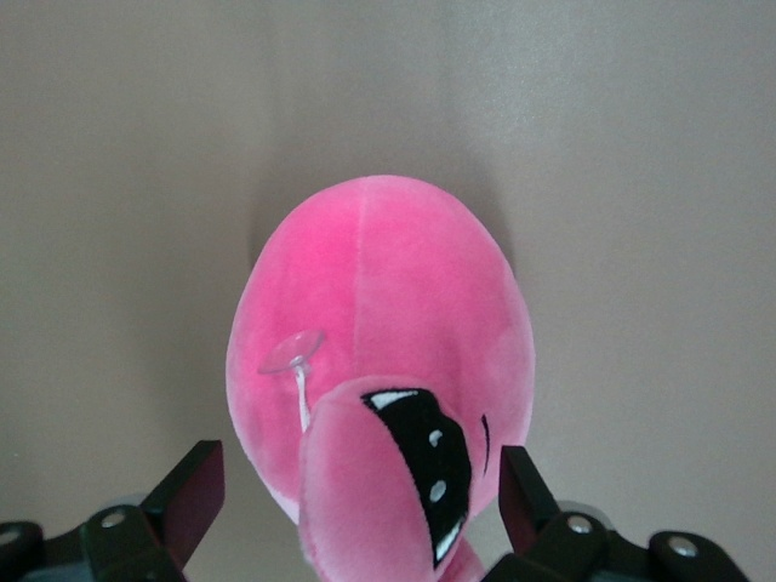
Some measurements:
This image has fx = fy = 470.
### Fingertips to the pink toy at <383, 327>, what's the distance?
Roughly 5.2 centimeters.

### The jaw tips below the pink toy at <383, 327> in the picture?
Yes.

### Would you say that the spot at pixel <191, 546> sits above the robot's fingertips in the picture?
No.

